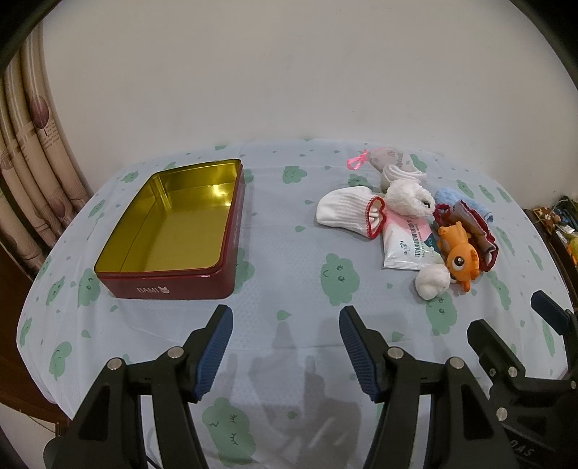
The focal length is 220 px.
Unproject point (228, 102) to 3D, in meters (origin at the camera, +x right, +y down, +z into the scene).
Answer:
(-0.131, -0.337, 0.423)

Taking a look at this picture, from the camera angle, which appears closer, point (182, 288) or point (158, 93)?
point (182, 288)

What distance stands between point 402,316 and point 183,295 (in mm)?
235

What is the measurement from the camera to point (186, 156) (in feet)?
1.603

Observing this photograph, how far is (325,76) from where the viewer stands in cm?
36.9

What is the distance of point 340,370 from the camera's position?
6.77 inches

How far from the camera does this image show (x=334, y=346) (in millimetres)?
189

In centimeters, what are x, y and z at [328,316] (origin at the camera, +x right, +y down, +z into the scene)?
(4.4, 6.8, 21.2)

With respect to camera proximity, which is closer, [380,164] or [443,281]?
[443,281]

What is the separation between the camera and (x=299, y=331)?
203 millimetres

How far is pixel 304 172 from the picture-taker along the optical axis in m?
0.400

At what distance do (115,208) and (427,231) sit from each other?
1.837ft

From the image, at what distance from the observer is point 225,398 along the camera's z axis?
156 millimetres

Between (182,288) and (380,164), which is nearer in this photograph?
(182,288)

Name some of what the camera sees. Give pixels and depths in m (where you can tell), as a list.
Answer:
- curtain (33, 144)
- orange toy (459, 258): 0.199 m
- wipes packet (408, 245): 0.241 m
- empty tin (170, 231): 0.316 m

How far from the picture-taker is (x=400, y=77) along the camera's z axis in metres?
0.338

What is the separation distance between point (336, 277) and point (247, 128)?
42.4 centimetres

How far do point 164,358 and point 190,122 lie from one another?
56.0 cm
